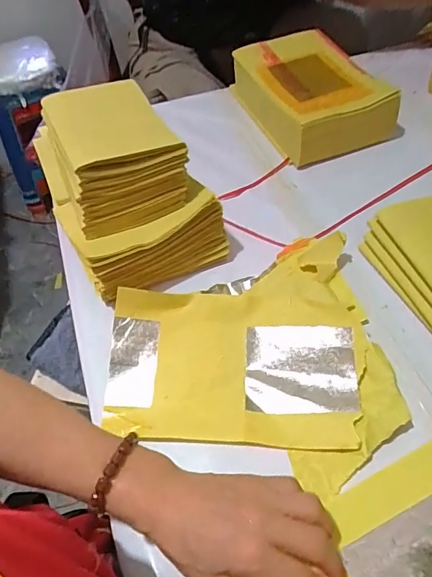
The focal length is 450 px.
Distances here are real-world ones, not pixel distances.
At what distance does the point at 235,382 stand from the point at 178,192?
0.212 meters

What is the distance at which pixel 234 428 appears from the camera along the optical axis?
1.419ft

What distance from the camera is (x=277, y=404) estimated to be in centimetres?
44.6

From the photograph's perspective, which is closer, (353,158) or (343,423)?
(343,423)

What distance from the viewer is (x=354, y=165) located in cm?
68.2

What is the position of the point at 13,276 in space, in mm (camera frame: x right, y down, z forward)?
(-822, -47, 1829)

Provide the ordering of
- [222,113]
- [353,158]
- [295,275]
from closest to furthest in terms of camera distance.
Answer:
[295,275], [353,158], [222,113]

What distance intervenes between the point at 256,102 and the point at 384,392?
0.487m

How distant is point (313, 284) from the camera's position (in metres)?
0.513

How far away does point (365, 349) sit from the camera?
462 millimetres

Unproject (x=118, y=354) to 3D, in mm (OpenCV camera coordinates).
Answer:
(-103, 69, 476)

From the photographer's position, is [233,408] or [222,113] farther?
[222,113]

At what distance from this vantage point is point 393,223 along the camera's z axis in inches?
20.84

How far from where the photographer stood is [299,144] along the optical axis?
24.99 inches

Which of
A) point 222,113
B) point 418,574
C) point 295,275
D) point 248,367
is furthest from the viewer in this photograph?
point 222,113

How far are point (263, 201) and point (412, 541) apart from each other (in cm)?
45.6

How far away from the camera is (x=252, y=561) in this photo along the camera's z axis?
27.5cm

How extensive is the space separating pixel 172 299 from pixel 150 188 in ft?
0.398

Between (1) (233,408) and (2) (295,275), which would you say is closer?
(1) (233,408)

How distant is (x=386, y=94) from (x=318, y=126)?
106 mm

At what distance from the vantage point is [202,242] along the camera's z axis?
0.532 m

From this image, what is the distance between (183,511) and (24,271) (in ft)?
5.627

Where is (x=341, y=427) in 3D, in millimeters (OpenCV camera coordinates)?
(116, 128, 416)
